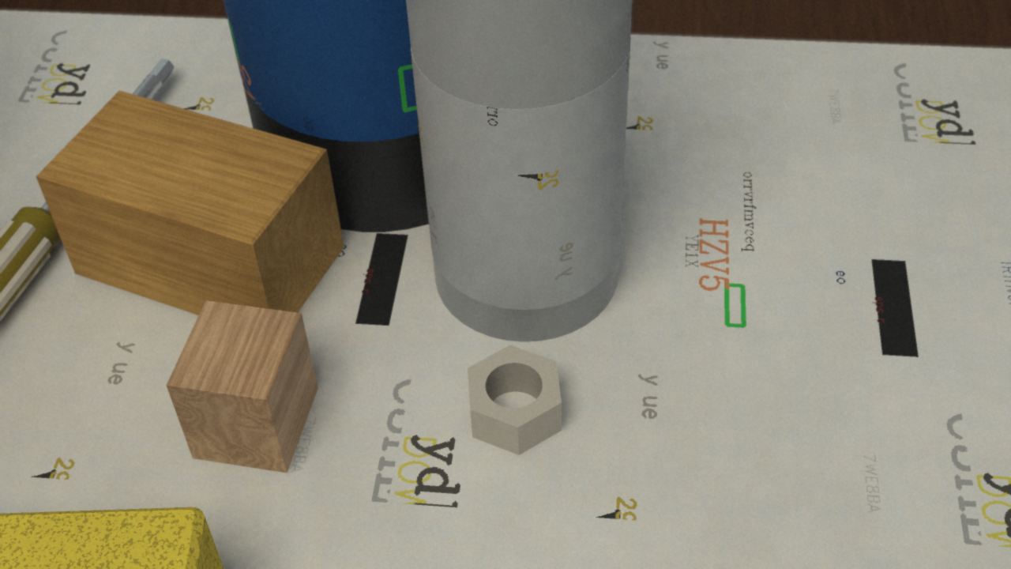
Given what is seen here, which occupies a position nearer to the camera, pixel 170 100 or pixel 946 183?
pixel 946 183

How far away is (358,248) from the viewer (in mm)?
430

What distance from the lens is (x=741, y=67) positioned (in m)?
0.486

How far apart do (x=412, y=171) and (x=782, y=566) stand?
16.6 centimetres

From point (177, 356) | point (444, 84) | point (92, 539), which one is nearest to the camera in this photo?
point (92, 539)

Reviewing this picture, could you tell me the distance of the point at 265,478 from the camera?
37.0cm

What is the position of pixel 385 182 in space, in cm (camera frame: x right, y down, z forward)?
(-3.8, -3.2, 41.8)

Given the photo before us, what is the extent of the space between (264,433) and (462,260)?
7.6cm

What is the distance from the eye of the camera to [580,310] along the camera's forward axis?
0.397m

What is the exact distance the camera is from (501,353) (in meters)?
0.381

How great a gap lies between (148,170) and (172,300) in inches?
1.72

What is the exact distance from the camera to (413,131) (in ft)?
1.329

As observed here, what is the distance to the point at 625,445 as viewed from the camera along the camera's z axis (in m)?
0.374

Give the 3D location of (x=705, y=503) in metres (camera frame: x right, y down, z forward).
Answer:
(0.055, 0.060, 0.361)

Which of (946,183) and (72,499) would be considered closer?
(72,499)

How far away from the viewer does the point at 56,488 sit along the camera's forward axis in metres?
0.370

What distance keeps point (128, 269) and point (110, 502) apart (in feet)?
0.256
